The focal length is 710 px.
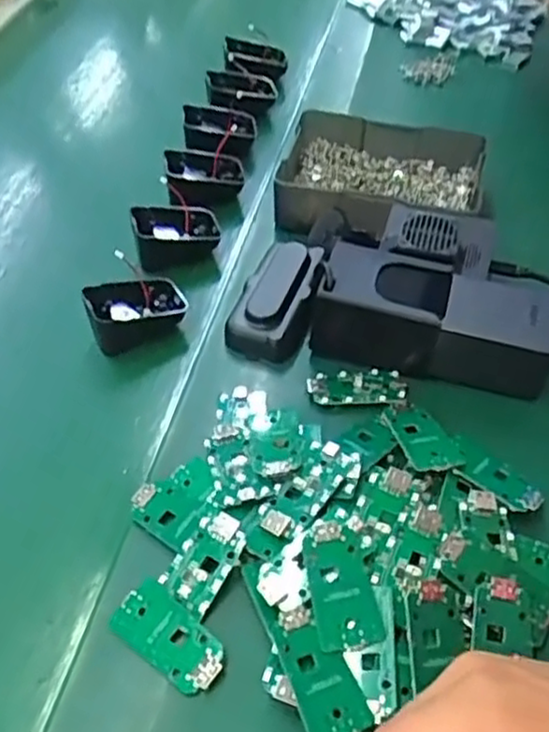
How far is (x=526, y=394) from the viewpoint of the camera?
1.538ft

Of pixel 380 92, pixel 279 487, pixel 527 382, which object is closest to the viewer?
pixel 279 487

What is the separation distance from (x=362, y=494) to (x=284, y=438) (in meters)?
0.063

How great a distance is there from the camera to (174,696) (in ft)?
1.132

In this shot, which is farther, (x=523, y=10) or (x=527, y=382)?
(x=523, y=10)

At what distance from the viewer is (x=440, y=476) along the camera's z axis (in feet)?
1.374

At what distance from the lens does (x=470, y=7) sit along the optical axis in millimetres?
847

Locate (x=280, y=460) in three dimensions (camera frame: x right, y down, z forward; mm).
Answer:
(3, 55, 411)

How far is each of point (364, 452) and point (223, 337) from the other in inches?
5.26

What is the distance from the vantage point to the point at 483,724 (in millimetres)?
241

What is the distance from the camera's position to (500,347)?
44.3cm

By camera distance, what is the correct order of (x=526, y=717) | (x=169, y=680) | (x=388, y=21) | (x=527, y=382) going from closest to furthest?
(x=526, y=717) < (x=169, y=680) < (x=527, y=382) < (x=388, y=21)

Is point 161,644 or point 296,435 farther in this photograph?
point 296,435

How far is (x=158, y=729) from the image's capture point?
13.25 inches

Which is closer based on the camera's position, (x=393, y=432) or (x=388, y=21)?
(x=393, y=432)

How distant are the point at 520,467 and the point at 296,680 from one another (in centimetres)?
19.2

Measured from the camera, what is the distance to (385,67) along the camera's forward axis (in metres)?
0.775

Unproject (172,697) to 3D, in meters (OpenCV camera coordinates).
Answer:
(-0.050, 0.164, 0.345)

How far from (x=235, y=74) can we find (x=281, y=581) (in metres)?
0.546

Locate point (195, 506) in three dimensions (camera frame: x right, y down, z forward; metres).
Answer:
(-0.045, 0.081, 0.406)

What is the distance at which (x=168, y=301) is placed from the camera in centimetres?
53.3

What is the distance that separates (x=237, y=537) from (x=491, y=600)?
136 millimetres

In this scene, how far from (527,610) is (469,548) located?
0.041 m
